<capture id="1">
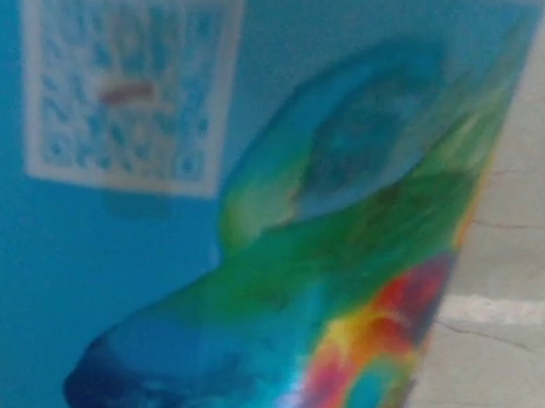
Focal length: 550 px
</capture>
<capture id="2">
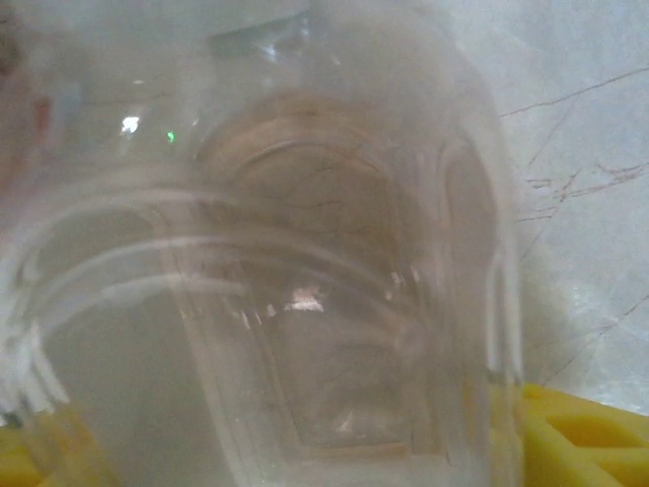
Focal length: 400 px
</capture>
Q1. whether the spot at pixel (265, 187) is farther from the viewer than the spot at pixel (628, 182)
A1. Yes

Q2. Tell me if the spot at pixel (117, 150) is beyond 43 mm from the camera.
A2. Yes

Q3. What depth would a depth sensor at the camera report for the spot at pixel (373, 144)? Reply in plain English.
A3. That's 93 mm.

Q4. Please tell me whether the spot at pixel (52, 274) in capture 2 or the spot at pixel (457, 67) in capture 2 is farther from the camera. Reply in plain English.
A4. The spot at pixel (52, 274) in capture 2 is the farther one.

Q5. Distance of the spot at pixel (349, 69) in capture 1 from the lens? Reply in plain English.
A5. Looks like 97 mm.

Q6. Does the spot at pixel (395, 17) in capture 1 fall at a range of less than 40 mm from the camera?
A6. No

